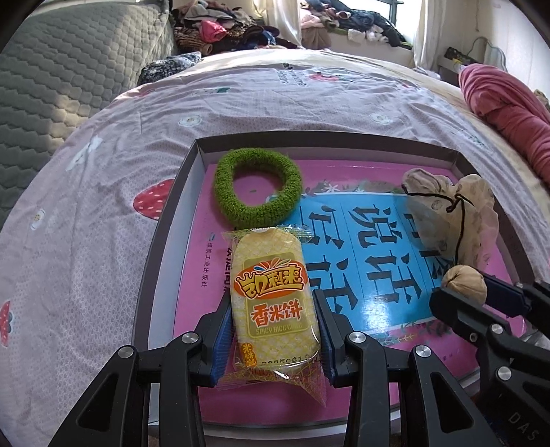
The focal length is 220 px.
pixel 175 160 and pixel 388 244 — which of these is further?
pixel 175 160

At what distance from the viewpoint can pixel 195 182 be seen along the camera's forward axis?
181 mm

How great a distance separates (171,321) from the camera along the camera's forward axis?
115 mm

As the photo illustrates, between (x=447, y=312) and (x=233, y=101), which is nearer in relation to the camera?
(x=447, y=312)

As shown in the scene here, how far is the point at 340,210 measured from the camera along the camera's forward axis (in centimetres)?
17.0

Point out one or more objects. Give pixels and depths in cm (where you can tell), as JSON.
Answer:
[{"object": "shallow grey box", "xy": [161, 240], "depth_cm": 12.9}, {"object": "green fuzzy hair tie", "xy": [258, 193]}, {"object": "yellow rice-cake packet", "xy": [274, 301], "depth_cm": 9.7}, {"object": "pink strawberry-print bedsheet", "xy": [81, 214]}, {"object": "walnut", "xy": [463, 281], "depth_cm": 8.9}, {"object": "beige mesh pouch", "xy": [449, 214]}]

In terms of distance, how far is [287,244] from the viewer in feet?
0.385

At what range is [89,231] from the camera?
0.164 meters

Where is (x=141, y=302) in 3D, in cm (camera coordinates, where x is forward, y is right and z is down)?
(10.0, -7.3, 4.2)

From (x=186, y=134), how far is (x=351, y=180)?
0.682 feet

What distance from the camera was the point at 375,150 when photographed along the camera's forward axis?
0.205 meters

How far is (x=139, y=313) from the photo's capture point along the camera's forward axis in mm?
96

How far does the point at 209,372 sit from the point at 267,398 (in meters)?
0.053

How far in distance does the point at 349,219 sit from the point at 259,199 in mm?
73

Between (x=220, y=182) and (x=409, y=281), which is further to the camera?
(x=220, y=182)

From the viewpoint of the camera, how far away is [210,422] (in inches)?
3.10

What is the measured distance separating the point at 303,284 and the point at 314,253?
48mm

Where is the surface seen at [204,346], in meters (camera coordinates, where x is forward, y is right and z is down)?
(0.070, -0.026, 0.045)
